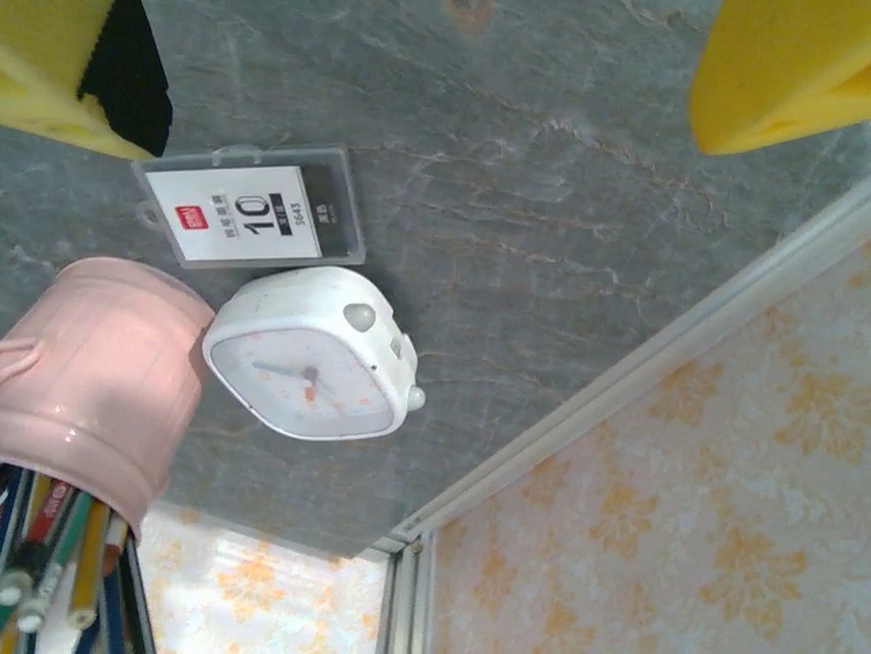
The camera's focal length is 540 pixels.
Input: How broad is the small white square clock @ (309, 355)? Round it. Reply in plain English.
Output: The width across the small white square clock @ (309, 355) works out to 10 cm.
